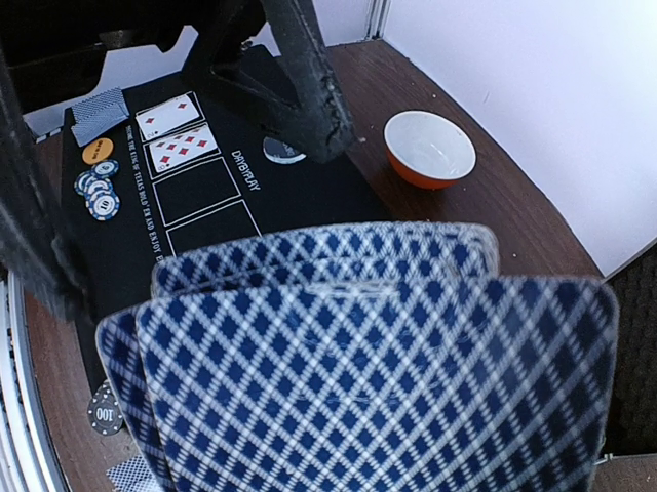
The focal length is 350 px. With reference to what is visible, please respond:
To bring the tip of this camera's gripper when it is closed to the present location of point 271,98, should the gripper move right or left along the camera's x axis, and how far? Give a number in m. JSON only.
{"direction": "left", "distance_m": 0.022}

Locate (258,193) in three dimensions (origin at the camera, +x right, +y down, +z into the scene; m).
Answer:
(-0.086, -0.058, 0.392)

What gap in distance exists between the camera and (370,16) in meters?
0.631

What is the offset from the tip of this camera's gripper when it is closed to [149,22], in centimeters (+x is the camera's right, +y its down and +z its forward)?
(-7.0, -13.7, 0.7)

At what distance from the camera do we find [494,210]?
431 mm

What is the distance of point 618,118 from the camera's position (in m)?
0.319

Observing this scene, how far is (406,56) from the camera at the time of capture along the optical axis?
611 millimetres

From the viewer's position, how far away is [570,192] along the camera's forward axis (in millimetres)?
425

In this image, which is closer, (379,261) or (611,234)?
(379,261)

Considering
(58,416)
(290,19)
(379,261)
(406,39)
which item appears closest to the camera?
(379,261)

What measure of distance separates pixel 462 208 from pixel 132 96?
522mm

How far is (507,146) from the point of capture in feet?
1.636

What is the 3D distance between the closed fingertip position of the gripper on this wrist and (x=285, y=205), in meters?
0.314

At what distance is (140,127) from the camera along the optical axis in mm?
428

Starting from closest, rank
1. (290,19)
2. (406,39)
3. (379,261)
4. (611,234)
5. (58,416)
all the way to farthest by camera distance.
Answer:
(379,261) < (290,19) < (58,416) < (611,234) < (406,39)

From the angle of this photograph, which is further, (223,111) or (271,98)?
(223,111)

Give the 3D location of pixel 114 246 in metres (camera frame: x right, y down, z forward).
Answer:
(-0.245, 0.003, 0.337)

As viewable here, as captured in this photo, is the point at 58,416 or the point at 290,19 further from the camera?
the point at 58,416

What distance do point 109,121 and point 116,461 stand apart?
449mm

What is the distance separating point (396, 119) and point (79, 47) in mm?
385

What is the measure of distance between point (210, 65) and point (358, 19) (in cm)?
66.0

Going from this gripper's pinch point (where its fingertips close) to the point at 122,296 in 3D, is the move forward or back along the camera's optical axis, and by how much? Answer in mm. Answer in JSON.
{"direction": "forward", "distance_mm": 219}

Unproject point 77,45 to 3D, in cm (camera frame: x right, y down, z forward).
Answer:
(-7.7, -6.0, 7.3)

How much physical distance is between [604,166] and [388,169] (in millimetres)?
303

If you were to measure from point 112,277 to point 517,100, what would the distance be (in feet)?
1.936

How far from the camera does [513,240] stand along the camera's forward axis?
1.345 feet

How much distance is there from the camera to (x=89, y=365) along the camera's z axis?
0.270m
